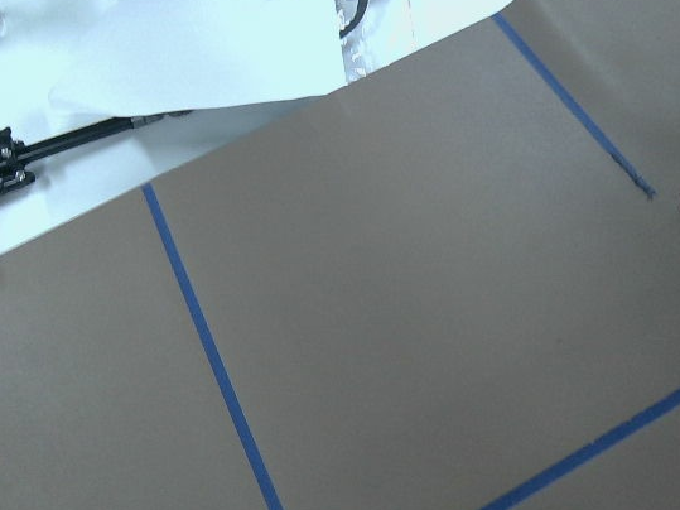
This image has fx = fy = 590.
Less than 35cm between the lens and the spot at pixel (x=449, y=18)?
no

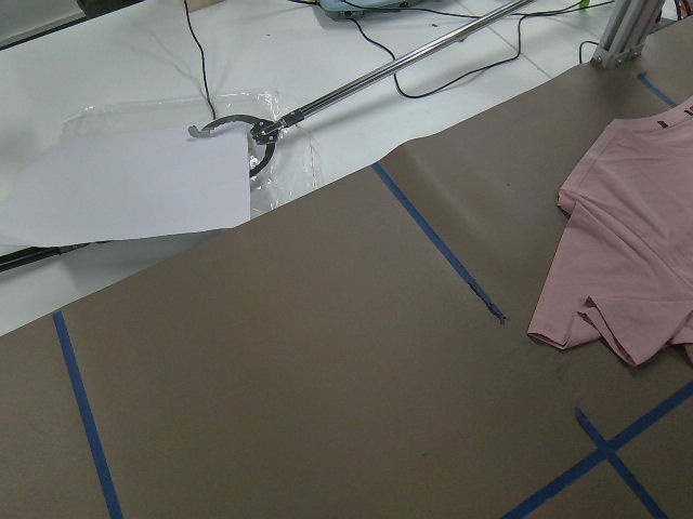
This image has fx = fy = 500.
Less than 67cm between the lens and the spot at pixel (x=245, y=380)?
yes

